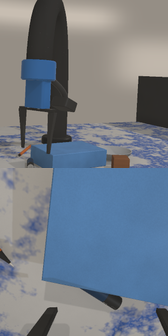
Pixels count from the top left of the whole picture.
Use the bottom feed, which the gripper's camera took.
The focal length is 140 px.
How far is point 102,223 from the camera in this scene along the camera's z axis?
0.082 meters

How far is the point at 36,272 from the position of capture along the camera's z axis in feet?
0.477

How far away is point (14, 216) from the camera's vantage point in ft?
0.421

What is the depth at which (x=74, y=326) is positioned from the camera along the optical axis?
16.6 cm

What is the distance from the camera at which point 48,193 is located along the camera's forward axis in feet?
0.385

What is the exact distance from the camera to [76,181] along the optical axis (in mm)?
76

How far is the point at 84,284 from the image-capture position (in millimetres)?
99
